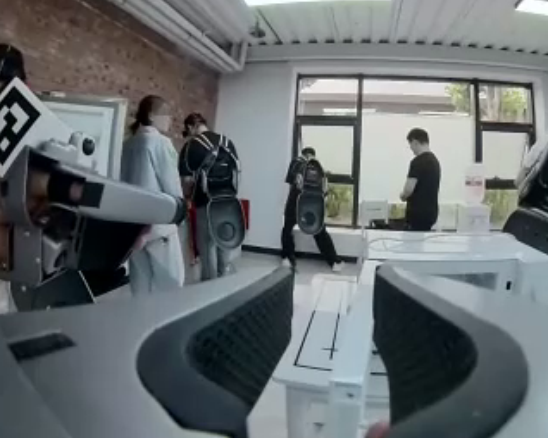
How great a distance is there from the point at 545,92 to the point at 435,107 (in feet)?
5.583

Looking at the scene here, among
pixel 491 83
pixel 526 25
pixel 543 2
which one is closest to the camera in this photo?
pixel 543 2

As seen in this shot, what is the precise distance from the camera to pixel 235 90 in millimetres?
3577

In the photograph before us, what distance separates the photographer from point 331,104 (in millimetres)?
3398

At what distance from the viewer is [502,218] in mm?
2948

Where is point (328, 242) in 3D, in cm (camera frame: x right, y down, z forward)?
(63.8, 29.2, 313.9)

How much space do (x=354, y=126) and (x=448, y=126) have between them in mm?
1389

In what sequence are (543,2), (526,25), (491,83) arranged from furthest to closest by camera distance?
(491,83) → (526,25) → (543,2)

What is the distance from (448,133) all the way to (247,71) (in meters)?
3.124

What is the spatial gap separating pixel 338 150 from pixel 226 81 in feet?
6.560

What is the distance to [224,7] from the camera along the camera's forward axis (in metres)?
2.311

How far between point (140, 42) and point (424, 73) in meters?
3.539

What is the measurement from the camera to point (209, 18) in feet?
8.413

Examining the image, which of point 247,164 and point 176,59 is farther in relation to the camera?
point 247,164

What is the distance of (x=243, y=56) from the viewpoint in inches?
125.93

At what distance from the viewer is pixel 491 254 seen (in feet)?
1.627

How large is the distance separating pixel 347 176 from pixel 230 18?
2610 mm

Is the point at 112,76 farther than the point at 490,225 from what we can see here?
No

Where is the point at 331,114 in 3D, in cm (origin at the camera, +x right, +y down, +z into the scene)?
(79.9, -147.3, 342.6)

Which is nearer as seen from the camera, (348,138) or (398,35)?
(398,35)

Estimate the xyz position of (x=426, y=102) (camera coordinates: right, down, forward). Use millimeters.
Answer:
(2121, -1562, 2947)

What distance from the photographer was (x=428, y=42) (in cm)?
237.8

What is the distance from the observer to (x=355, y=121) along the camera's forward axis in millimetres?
3325
